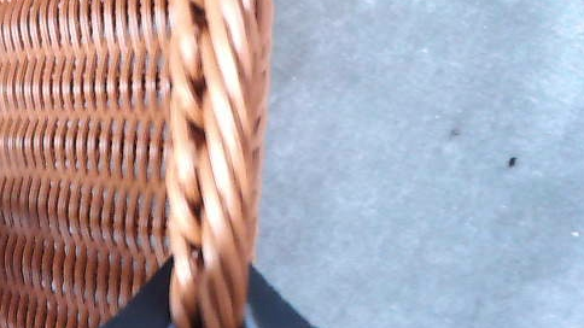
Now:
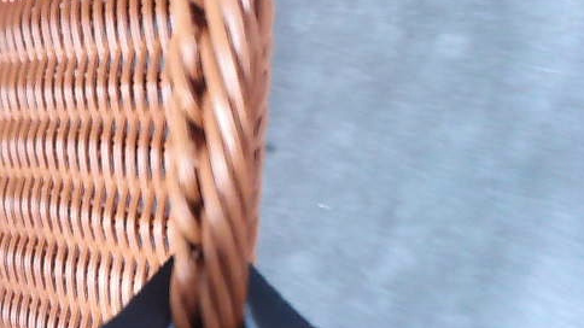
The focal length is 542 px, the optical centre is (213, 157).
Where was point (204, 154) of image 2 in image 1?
moved
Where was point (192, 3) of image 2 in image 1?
moved
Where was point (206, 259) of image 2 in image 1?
moved
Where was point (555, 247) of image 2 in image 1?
out of view
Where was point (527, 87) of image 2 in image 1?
out of view
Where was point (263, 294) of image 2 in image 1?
on the gripper
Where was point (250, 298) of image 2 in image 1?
on the gripper
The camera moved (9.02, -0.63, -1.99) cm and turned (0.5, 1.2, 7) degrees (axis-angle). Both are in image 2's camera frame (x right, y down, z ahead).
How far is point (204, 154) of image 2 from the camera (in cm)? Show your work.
In image 1: it moved, so can't triangulate
Depth by eye: about 8.7 cm
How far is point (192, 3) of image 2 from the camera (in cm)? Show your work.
In image 1: it moved, so can't triangulate
Depth by eye: about 8.7 cm
